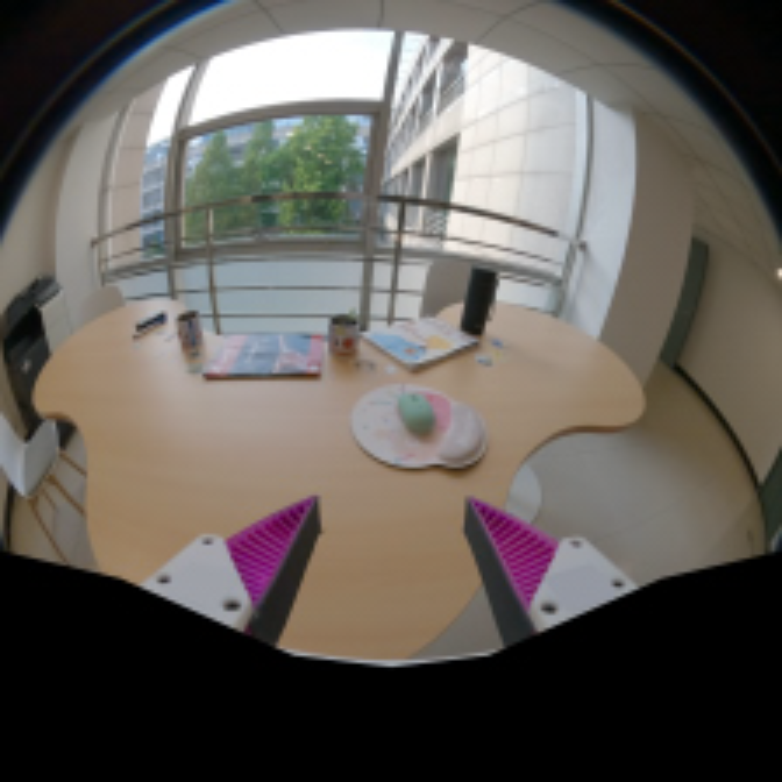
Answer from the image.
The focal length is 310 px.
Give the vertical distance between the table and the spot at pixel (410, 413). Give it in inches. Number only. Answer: 1.3
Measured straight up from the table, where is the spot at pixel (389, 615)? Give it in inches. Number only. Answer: 0.0
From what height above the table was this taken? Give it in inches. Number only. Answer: 14.7
